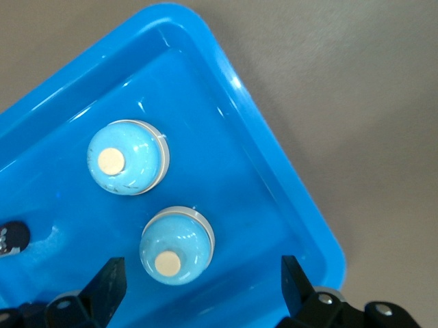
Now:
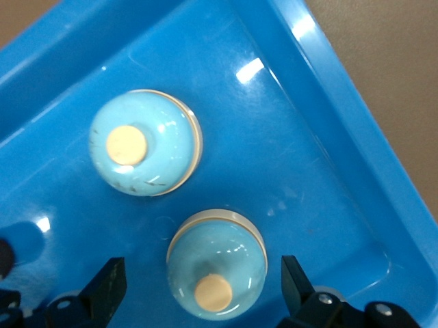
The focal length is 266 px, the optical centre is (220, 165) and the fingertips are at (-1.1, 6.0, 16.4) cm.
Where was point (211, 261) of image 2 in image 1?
[168, 242]
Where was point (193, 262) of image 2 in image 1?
[156, 242]
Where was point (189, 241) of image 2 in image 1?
[155, 228]
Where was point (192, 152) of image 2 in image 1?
[159, 164]
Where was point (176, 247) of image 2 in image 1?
[146, 232]
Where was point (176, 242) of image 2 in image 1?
[147, 229]
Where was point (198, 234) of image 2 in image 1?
[161, 223]
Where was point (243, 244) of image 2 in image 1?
[193, 231]
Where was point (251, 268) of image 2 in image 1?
[197, 248]
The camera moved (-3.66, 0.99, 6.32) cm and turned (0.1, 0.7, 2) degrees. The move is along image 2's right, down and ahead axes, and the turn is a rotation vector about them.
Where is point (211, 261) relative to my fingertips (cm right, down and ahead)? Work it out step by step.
In image 1: (168, 242)
Lens distortion: small
With the camera's turn undone = (168, 242) rotated by (-0.1, -0.7, -2) degrees = (167, 245)
Shift in x = 167 - 211 = -44 px
Pixels from centre = 167 - 220 = -53 px
Depth = (focal length * move right - pixels from centre * move ahead) / shift = (266 * (-3.66) - (-53) * 6.32) / (-44) = (-973.56 - (-334.96)) / (-44) = -638.6 / (-44) = 14.5 cm
Right of the camera = (x - centre x) * depth / focal length = (211 - 220) * 14.5 / 266 = -0.5 cm
Down from the camera = (y - centre y) * depth / focal length = (261 - 165) * 14.5 / 266 = 5.2 cm
From the fingertips = (right, down, depth) - fingertips = (-0.5, 5.2, 14.5) - (-1.1, 6.0, 16.4) = (0.6, -0.8, -1.9) cm
Is that point where the fingertips would close? yes
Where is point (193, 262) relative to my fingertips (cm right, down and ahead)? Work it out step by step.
In image 1: (156, 242)
Lens distortion: small
With the camera's turn undone = (156, 242) rotated by (-0.1, -0.7, -2) degrees = (155, 245)
Shift in x = 155 - 193 = -38 px
Pixels from centre = 155 - 220 = -65 px
Depth = (focal length * move right - pixels from centre * move ahead) / shift = (266 * (-3.66) - (-65) * 6.32) / (-38) = (-973.56 - (-410.8)) / (-38) = -562.76 / (-38) = 14.8 cm
Right of the camera = (x - centre x) * depth / focal length = (193 - 220) * 14.8 / 266 = -1.5 cm
Down from the camera = (y - centre y) * depth / focal length = (262 - 165) * 14.8 / 266 = 5.4 cm
From the fingertips = (right, down, depth) - fingertips = (-1.5, 5.4, 14.8) - (-1.1, 6.0, 16.4) = (-0.4, -0.6, -1.6) cm
Is that point where the fingertips would close? yes
